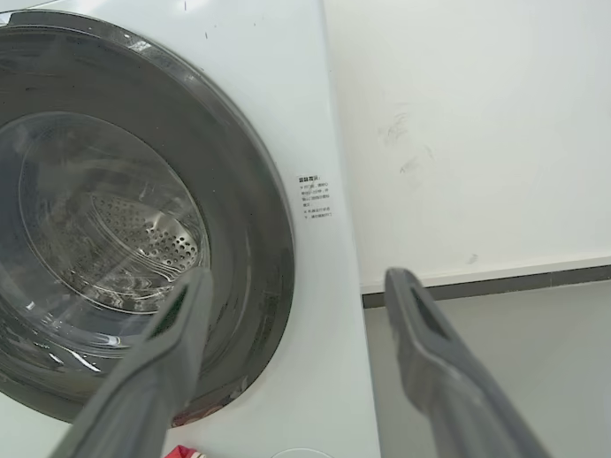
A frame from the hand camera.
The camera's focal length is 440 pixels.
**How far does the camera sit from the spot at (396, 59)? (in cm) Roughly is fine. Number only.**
97

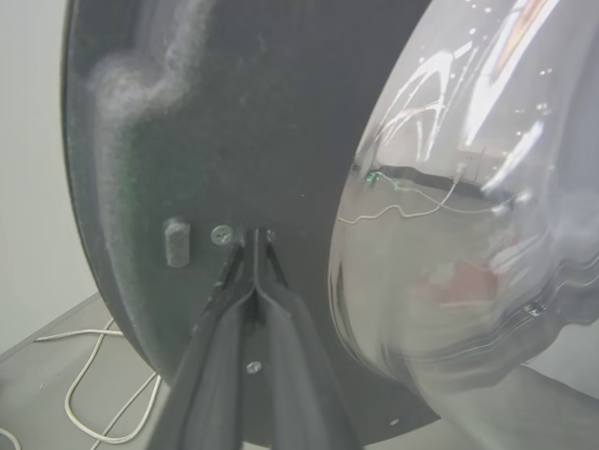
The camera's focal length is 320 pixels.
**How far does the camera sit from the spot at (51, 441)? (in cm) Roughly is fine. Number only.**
62

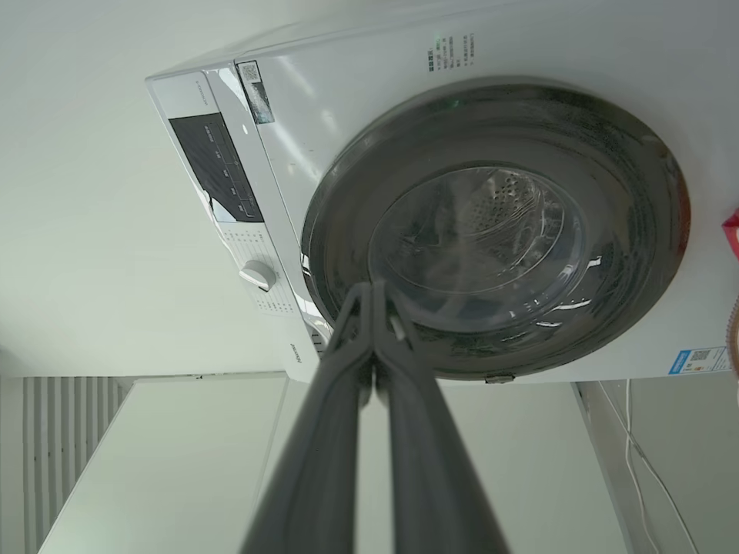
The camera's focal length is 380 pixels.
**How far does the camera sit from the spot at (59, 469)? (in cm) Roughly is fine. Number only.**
212

